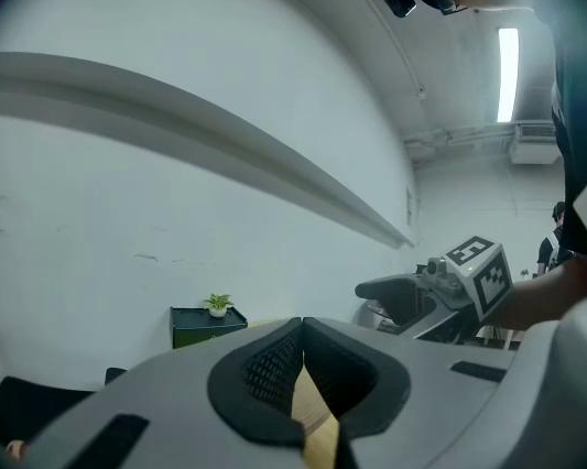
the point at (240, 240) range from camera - 663 mm
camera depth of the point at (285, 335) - 85 mm
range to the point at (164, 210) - 474 mm
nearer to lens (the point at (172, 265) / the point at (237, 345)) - the point at (237, 345)
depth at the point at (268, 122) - 554 mm
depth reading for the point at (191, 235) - 534 mm
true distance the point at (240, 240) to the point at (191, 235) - 195 mm
